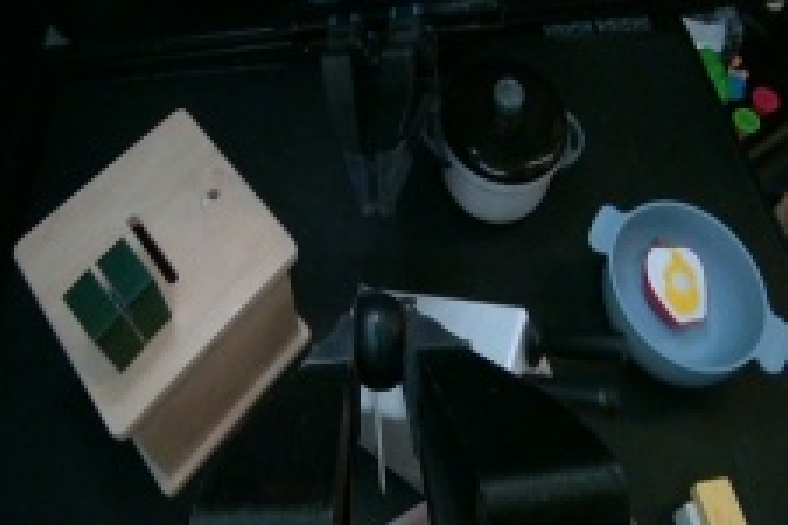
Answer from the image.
Question: Grasp planning: width of the blue bowl in inches?
Answer: My estimate is 4.8 inches.

Question: I want to know how far the blue bowl is from the camera. (in inches)
Answer: Approximately 17.2 inches.

